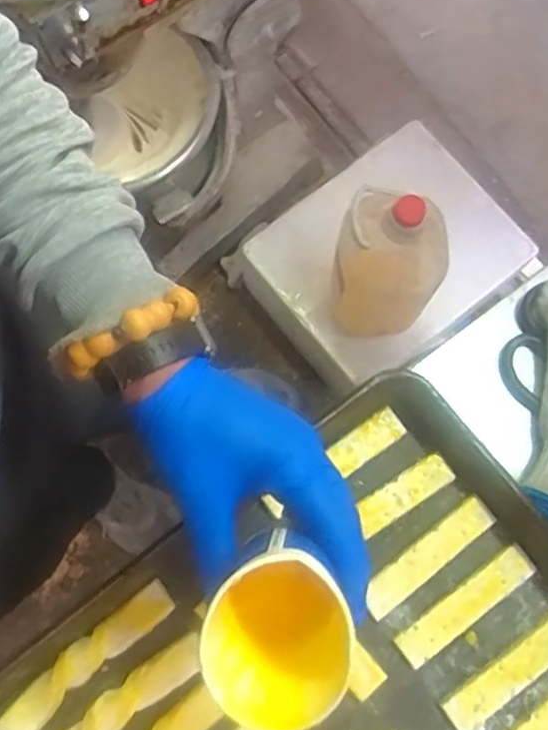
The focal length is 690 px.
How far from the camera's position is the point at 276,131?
121.7 centimetres

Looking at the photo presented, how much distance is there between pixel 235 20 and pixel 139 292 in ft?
2.339

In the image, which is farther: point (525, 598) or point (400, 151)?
point (400, 151)

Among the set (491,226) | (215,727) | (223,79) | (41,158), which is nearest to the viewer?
(41,158)

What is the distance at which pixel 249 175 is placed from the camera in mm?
1211

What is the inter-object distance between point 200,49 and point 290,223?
11.63 inches

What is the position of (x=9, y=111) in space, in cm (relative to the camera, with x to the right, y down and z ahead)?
(-12.7, -12.2, 32.6)

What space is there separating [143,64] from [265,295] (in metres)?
0.408

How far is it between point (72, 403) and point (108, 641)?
190mm

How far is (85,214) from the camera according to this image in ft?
1.110

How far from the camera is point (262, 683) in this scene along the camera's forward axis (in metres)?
0.328

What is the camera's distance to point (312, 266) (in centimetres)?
112.2

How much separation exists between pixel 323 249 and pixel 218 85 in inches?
11.64

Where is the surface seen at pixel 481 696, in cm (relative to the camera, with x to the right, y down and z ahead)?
(14.2, 22.7, 47.4)

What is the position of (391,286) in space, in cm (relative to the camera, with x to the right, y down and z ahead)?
(15.7, -10.6, 91.3)

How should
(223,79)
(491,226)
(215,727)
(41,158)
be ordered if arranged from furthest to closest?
(491,226)
(223,79)
(215,727)
(41,158)

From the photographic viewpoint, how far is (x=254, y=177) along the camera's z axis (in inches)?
47.78

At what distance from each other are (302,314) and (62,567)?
0.603 metres

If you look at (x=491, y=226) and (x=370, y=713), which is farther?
(x=491, y=226)

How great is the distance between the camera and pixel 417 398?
19.37 inches

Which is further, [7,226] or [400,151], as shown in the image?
[400,151]

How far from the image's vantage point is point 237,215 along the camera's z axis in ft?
4.105

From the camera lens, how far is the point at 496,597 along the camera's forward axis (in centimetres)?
48.8
